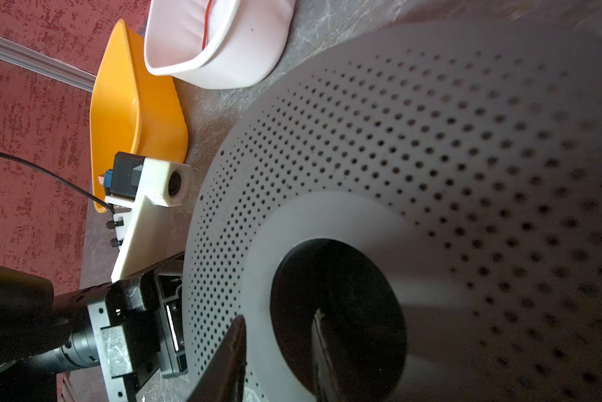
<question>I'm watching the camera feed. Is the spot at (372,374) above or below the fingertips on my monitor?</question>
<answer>below</answer>
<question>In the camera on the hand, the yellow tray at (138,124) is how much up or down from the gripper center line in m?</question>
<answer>up: 0.039</answer>
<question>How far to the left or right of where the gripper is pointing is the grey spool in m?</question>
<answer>right: 0.045</answer>
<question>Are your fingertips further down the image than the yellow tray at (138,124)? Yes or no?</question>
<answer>yes</answer>
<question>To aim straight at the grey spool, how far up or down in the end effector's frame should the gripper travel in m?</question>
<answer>up: 0.078</answer>
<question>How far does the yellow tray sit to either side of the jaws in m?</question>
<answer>left: 0.136</answer>
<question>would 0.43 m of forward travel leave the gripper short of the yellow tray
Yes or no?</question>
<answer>no</answer>
